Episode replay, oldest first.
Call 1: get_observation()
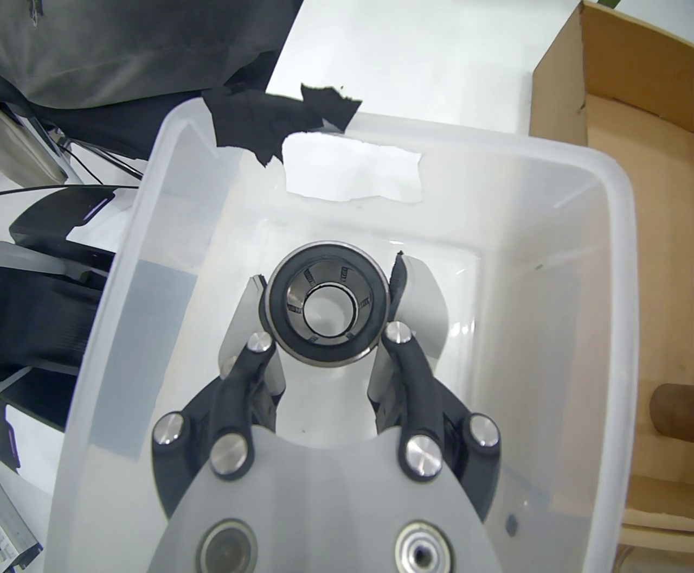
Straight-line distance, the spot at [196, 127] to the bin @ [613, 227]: 0.184 metres.
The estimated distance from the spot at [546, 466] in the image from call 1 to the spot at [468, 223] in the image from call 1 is 0.130 metres.
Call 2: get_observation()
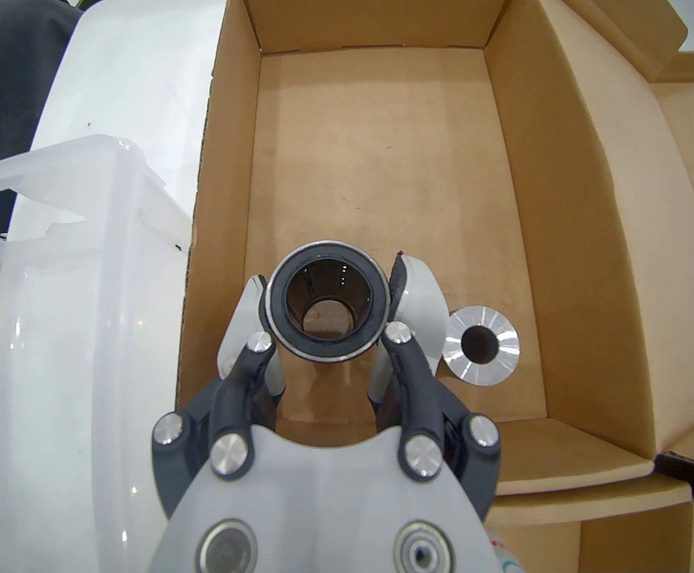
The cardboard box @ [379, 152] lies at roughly 0.203 metres from the camera.
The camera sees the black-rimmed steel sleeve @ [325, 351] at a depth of 0.104 metres.
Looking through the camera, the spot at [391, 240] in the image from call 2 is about 0.189 metres away.
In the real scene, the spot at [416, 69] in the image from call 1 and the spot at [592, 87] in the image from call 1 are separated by 0.160 metres, point to point.
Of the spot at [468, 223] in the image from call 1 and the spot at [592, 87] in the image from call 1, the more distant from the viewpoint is the spot at [592, 87] in the image from call 1.
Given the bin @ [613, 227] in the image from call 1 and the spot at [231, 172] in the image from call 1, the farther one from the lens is the spot at [231, 172] in the image from call 1.
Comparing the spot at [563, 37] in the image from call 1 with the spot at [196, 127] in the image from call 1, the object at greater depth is the spot at [563, 37] in the image from call 1.
